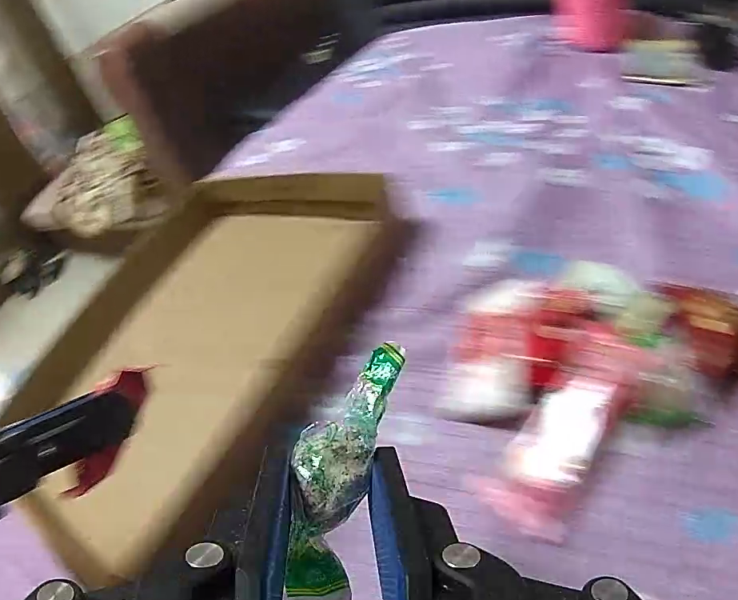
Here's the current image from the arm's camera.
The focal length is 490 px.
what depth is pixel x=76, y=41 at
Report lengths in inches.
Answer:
98 inches.
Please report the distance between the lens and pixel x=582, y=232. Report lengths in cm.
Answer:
28 centimetres.
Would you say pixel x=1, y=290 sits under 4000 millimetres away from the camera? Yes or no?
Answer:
Yes.
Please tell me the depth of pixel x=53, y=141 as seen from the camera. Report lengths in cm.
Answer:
258 centimetres.
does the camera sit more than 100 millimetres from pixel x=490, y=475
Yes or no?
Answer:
Yes.
